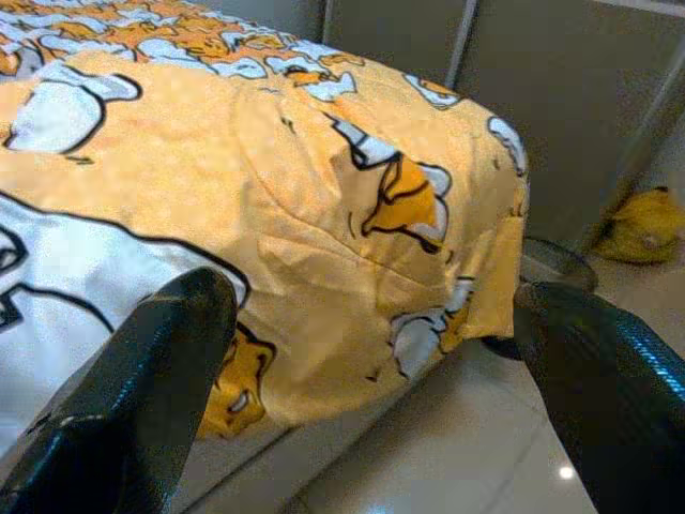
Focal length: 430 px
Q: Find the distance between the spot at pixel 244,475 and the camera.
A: around 55.5 cm
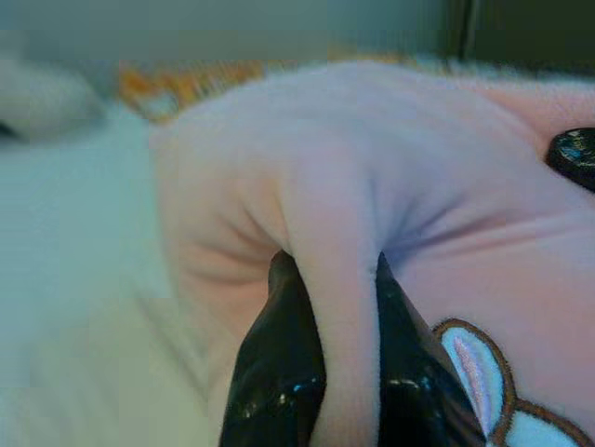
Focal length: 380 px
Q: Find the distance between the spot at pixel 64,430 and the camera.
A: around 28.5 cm
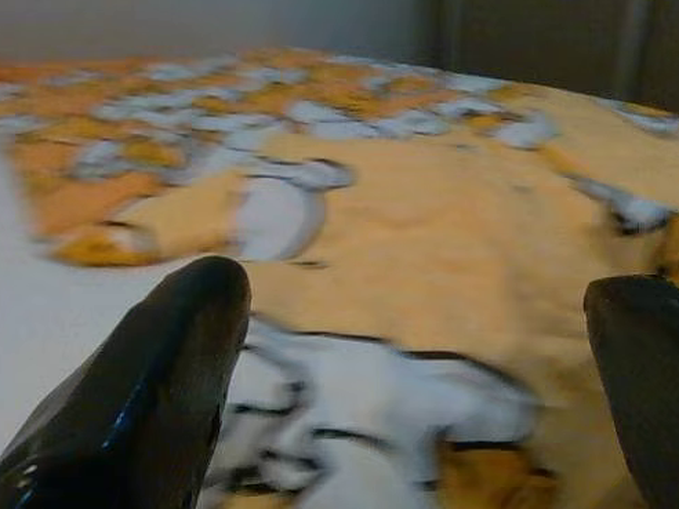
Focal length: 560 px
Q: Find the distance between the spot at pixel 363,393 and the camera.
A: around 35.1 cm
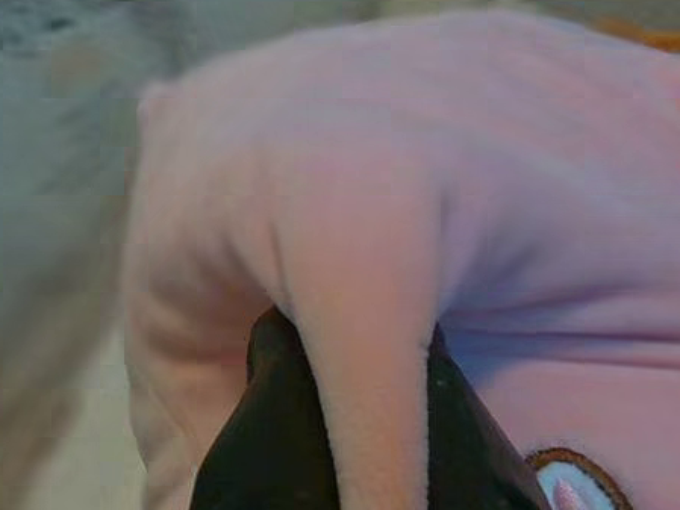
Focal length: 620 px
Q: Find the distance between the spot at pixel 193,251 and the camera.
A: around 9.5 cm
